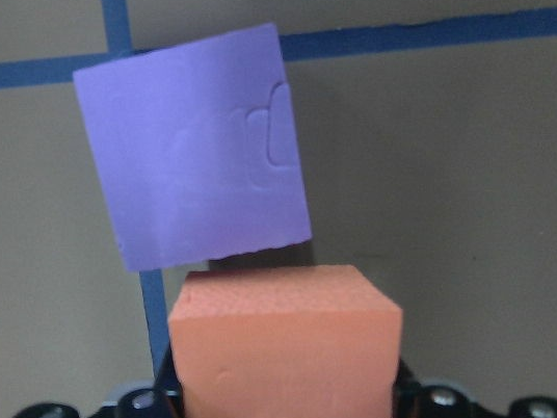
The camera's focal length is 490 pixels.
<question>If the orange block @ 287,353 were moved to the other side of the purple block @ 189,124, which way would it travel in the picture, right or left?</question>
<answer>left</answer>
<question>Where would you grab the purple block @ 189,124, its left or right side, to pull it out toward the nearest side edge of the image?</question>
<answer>left</answer>
